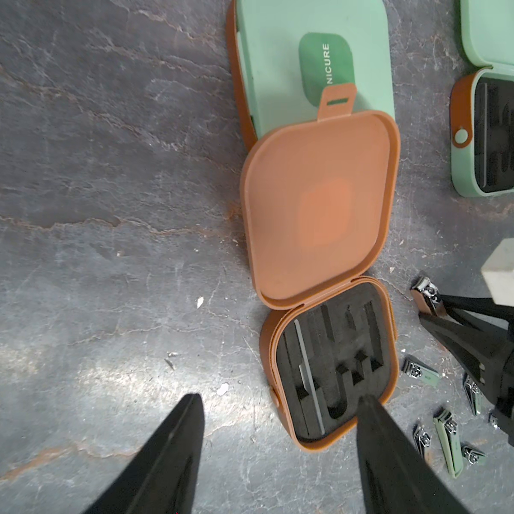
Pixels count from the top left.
Tool tip up/down in camera frame to the brown case at pixel <321, 209>	Up.
remaining stroke from fingertips to the closed mint case at pixel <311, 58>	141 mm.
the black foam insert lateral position vs fingertips	Right: 43 mm.
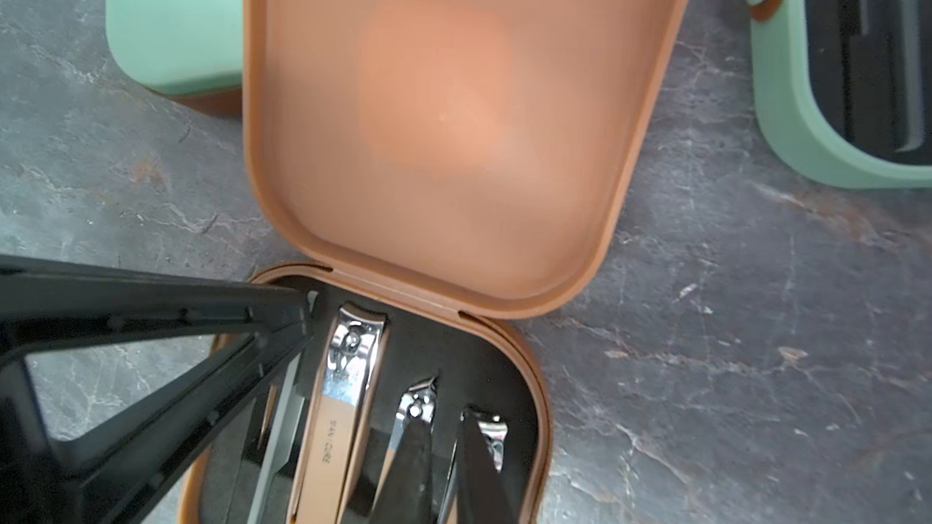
Tool tip up/down in camera frame to the closed mint case at pixel <166, 0>	Up.
remaining stroke from fingertips to the closed mint case at pixel <166, 0>	89 mm.
the closed mint case at pixel <166, 0> lateral position vs fingertips	Left: 95 mm.
